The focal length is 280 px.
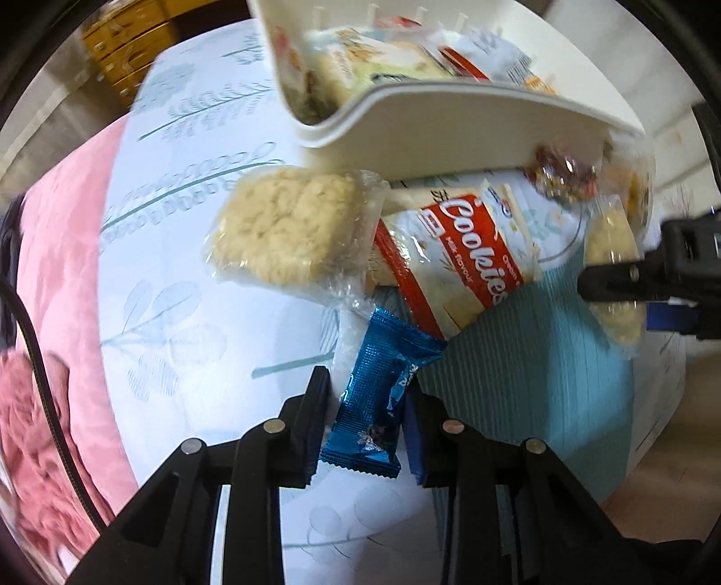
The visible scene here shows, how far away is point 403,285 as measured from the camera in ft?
0.43

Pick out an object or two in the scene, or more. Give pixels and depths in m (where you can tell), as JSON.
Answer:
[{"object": "wooden cabinet", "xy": [117, 59]}, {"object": "blue foil snack packet", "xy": [379, 396], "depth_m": 0.099}, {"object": "white basket", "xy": [451, 131], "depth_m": 0.108}, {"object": "clear-wrapped rice cake", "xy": [284, 232]}]

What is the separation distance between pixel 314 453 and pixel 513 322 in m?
0.15

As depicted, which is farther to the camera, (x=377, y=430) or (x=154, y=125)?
(x=154, y=125)

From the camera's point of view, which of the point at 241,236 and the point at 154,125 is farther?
the point at 154,125

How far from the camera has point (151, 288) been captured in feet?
0.47

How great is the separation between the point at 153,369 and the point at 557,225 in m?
0.31

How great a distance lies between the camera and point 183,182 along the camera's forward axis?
15.5 cm

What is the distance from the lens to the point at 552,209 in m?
0.18

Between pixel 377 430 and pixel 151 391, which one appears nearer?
pixel 377 430

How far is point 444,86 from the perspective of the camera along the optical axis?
7.7 centimetres

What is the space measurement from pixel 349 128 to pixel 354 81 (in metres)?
0.10

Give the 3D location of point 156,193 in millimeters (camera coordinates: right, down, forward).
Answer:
(-149, -82, 152)

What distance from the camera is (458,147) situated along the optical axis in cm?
12.7

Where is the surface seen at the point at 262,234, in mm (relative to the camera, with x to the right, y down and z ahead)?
(-44, -32, 119)

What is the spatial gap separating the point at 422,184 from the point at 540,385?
158 millimetres

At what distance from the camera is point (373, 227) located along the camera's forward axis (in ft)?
0.40

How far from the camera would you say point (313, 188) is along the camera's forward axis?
0.387 ft
